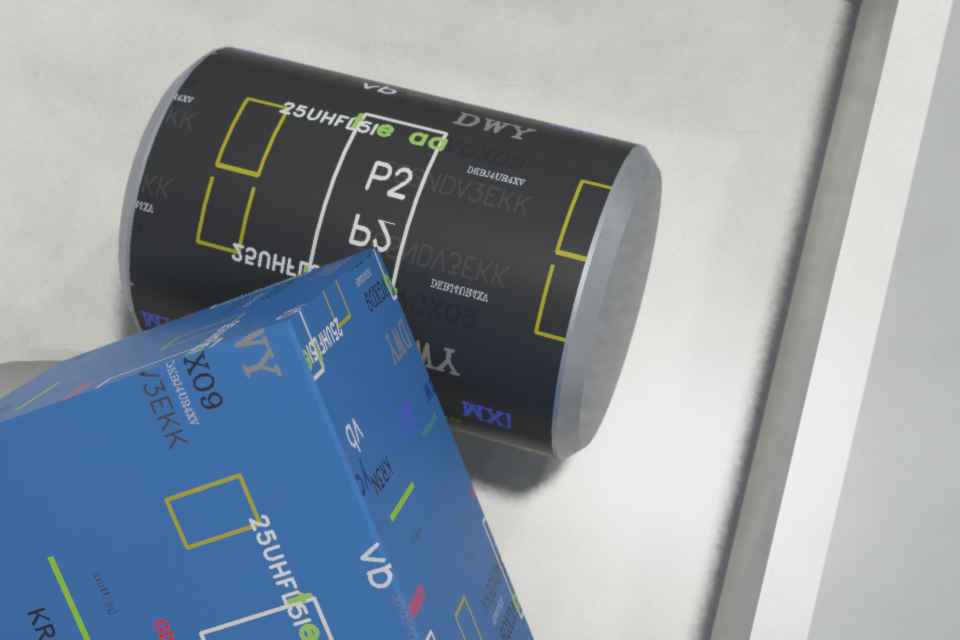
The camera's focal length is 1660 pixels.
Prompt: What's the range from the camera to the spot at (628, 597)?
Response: Roughly 43.1 cm.

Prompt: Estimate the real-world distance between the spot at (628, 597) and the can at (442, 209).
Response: Roughly 13.3 cm.

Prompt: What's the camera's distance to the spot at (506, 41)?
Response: Roughly 45.7 cm.

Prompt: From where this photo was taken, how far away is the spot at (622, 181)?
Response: Roughly 35.3 cm.

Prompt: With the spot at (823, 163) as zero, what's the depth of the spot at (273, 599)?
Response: Roughly -15.1 cm.

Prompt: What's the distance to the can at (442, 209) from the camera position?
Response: Roughly 35.1 cm.

